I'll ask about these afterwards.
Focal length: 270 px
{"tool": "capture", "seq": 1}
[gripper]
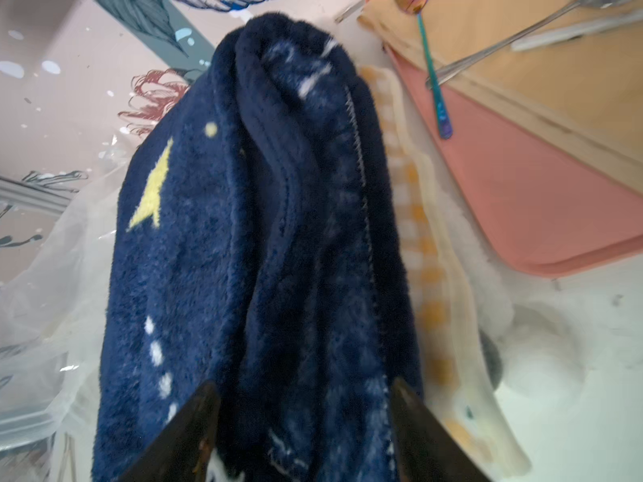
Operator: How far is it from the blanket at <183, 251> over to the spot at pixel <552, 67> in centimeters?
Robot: 32.5cm.
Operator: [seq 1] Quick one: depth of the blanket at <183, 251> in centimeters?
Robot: 17.1cm.
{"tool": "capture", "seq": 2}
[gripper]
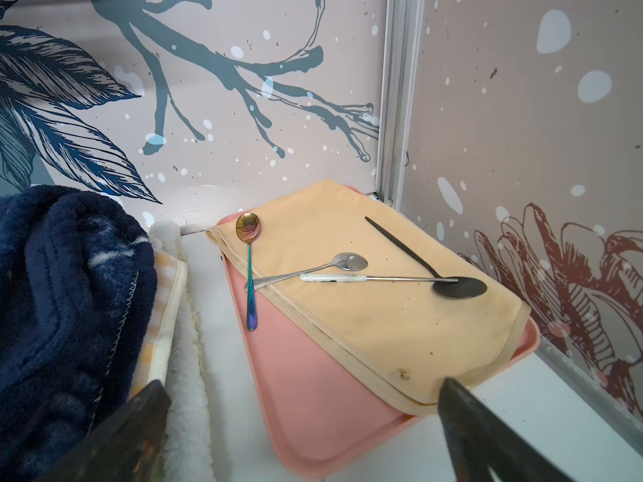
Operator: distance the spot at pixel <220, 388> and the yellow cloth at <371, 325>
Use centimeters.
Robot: 15.8cm.
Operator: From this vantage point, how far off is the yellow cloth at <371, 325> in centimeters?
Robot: 29.1cm.
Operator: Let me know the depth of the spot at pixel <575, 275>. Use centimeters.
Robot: 29.3cm.
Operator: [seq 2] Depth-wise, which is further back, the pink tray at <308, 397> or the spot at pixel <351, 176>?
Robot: The spot at pixel <351, 176>.
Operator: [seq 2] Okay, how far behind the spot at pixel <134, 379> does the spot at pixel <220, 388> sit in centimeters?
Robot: 6.6cm.
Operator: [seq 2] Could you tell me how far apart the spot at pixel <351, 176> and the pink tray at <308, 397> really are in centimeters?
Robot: 42.3cm.
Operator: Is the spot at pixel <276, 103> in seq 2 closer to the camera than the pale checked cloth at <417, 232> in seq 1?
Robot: Nope.
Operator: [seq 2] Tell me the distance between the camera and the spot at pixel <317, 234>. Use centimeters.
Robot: 42.6cm.
